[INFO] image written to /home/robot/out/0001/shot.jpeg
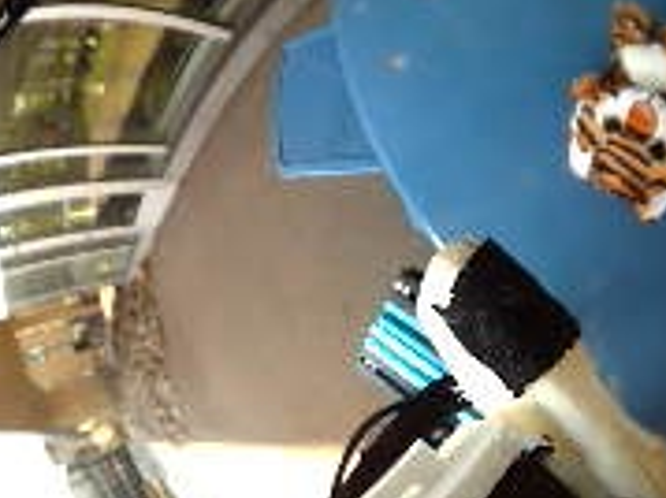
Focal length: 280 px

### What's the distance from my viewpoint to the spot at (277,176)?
5.1 ft.

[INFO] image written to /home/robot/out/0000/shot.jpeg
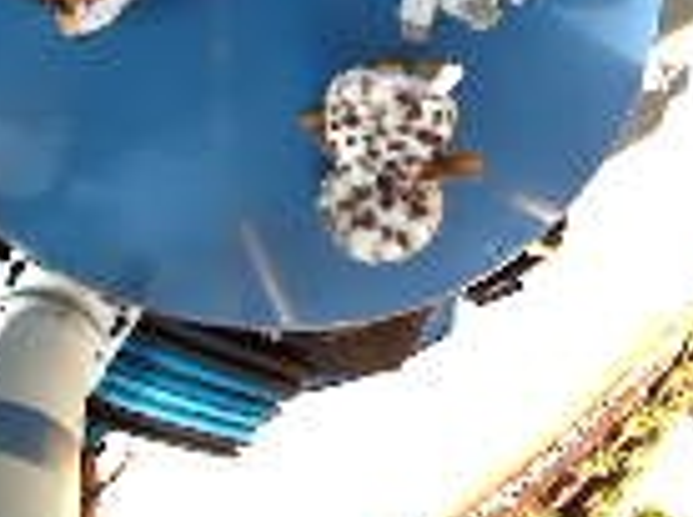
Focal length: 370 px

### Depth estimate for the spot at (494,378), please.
8.3 ft.

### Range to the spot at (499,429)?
9.8 ft.

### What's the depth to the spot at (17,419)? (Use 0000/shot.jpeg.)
0.7 ft.

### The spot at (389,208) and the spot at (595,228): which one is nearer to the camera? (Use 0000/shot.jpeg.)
The spot at (389,208).

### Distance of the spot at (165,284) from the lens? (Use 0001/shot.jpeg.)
9.9 ft.

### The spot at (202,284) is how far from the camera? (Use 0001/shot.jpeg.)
7.6 ft.

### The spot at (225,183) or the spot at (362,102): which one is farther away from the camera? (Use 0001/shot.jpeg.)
The spot at (225,183).

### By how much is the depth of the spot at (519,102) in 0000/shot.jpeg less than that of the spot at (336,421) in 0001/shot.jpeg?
3.5 ft.

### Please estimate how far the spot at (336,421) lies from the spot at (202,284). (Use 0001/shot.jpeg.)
5.3 ft.

